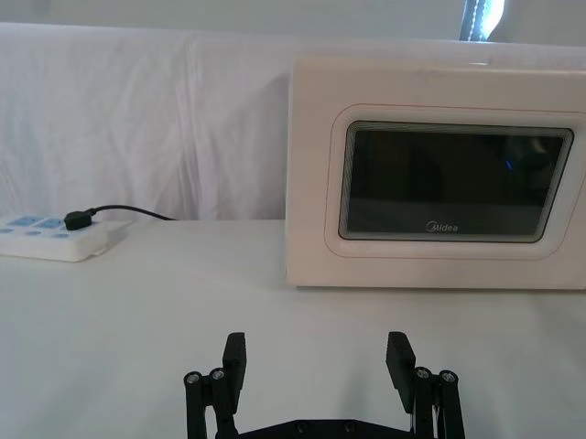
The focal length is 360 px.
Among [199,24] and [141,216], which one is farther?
[199,24]

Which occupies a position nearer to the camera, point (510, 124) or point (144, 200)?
point (510, 124)

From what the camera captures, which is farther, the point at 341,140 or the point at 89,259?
the point at 89,259

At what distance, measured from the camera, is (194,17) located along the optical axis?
746 mm

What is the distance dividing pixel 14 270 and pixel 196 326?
0.281 meters

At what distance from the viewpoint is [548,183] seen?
378 millimetres

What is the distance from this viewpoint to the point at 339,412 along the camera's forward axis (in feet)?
0.897

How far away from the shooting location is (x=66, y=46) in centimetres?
58.2

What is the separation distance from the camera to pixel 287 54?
23.97 inches

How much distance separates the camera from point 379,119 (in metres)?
0.340

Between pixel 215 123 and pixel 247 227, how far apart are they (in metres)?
0.196

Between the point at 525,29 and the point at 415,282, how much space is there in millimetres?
762

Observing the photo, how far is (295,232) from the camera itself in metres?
0.384

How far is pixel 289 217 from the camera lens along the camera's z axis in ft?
1.238

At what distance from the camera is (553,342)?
1.148 ft

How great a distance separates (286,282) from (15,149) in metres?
0.554

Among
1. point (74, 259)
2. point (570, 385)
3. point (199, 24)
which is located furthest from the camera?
point (199, 24)

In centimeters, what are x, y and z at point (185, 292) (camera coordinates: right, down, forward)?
(-13.0, 8.5, 42.6)

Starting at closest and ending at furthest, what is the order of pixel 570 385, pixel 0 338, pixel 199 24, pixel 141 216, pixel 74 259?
pixel 570 385 → pixel 0 338 → pixel 74 259 → pixel 141 216 → pixel 199 24

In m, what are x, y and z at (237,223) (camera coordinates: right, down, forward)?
(-0.100, 0.007, 0.622)

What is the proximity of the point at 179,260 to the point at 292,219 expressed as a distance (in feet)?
0.667

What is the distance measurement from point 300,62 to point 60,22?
655 millimetres

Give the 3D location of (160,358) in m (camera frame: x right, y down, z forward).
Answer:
(-0.122, 0.126, 0.326)
